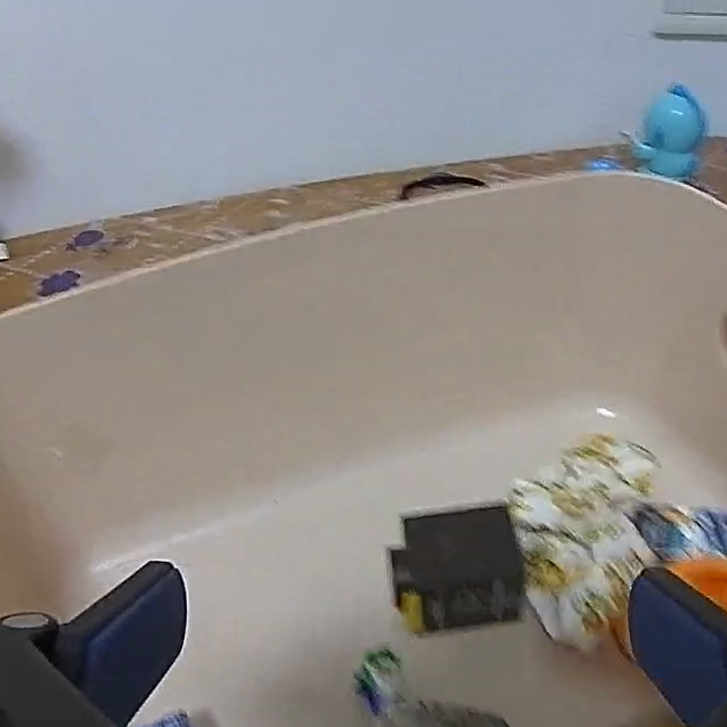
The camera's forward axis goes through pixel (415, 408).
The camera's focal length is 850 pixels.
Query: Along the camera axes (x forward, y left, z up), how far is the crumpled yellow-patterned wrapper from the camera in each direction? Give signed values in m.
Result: (0.289, -0.057, -0.056)
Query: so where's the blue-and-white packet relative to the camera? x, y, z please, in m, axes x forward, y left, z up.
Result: (0.286, -0.107, -0.059)
